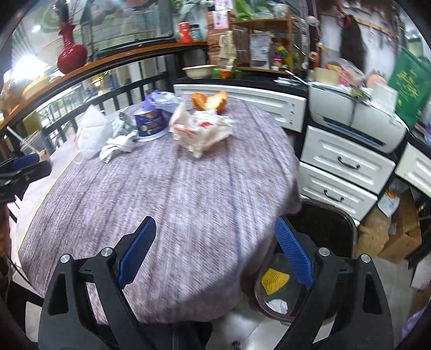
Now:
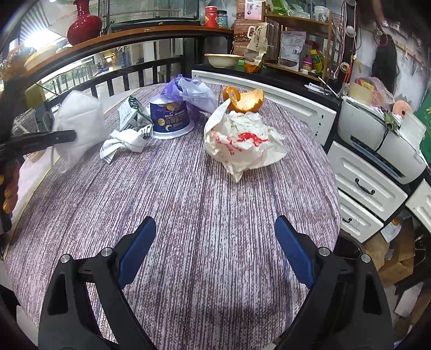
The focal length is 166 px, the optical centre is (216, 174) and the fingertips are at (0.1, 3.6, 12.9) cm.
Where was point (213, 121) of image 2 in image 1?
[174, 117]
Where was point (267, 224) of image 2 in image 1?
[220, 183]
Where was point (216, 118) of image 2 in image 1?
[176, 114]
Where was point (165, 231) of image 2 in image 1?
[146, 195]
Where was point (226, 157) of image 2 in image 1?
[187, 141]
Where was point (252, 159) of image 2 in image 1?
[204, 138]
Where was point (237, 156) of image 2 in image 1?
[194, 139]
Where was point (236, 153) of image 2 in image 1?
[193, 137]
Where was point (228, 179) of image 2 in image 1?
[192, 158]
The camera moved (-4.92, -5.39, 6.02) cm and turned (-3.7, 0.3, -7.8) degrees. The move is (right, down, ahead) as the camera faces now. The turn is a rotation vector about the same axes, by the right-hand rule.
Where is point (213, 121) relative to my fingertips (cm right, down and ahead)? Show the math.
Match in image 1: (174, 117)
Lens distortion: too large to triangulate
Depth by eye ≈ 17.6 cm
Right of the camera ≈ -0.3 cm
Down from the camera ≈ -5.8 cm
Offset = (right, down, depth) - fingertips = (-0.3, -5.8, 17.6) - (0.1, 3.6, 12.9) = (-0.4, -9.4, 4.7) cm
Is that point where the fingertips would close? no
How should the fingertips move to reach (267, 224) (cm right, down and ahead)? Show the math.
Match in image 1: (220, 183)
Lens distortion: too large to triangulate
Depth by eye ≈ 15.9 cm
Right of the camera ≈ 5.2 cm
Down from the camera ≈ 5.2 cm
Offset = (right, down, depth) - fingertips = (5.2, 5.2, 15.9) - (0.1, 3.6, 12.9) = (5.1, 1.6, 3.0) cm
Is that point where the fingertips would close? no
